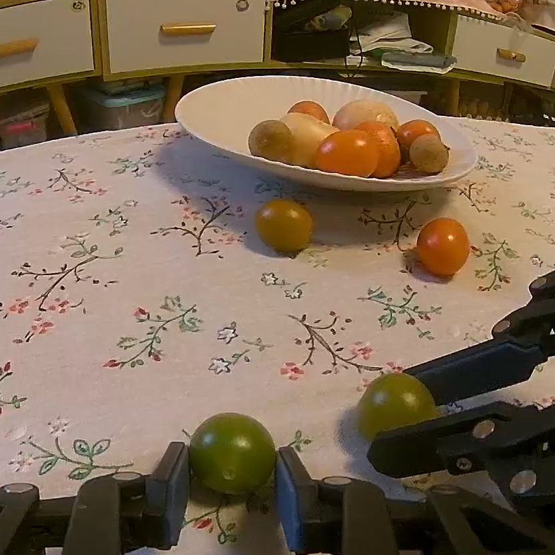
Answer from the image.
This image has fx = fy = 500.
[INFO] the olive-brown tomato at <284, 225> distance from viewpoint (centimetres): 25.5
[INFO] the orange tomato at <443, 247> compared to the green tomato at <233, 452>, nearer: green tomato
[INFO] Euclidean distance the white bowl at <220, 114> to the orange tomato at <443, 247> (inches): 7.6
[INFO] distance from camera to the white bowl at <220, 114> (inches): 13.4
